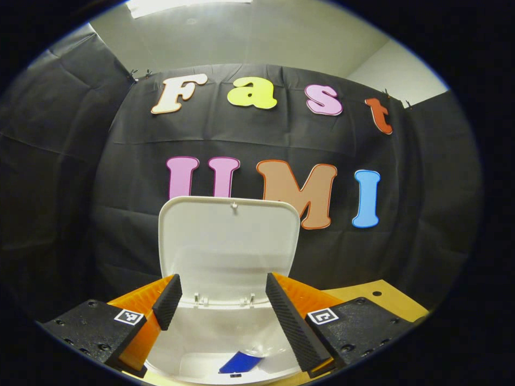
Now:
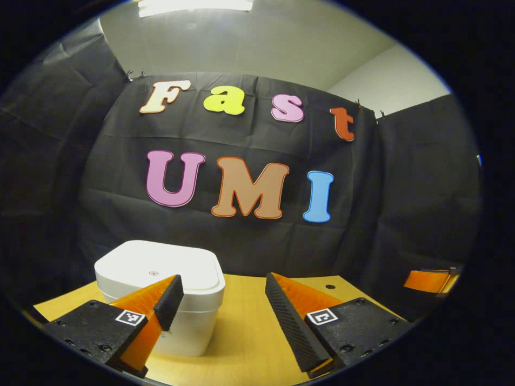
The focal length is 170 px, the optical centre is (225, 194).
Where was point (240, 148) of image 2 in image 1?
[280, 149]
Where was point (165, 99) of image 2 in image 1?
[180, 96]
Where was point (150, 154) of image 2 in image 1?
[170, 162]
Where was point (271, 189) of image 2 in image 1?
[319, 195]
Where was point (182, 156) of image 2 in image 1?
[211, 162]
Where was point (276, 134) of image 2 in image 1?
[317, 129]
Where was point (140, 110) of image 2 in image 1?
[152, 110]
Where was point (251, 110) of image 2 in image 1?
[283, 103]
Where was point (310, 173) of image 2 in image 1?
[357, 173]
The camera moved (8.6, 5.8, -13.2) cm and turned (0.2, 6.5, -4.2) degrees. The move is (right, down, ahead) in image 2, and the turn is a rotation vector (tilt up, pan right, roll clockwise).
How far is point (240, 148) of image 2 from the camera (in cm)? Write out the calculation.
Match in image 1: (280, 149)
Lens distortion: too large to triangulate
Depth ≈ 77.9 cm
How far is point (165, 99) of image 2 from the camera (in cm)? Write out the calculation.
Match in image 1: (180, 96)
Lens distortion: too large to triangulate
Depth ≈ 81.9 cm
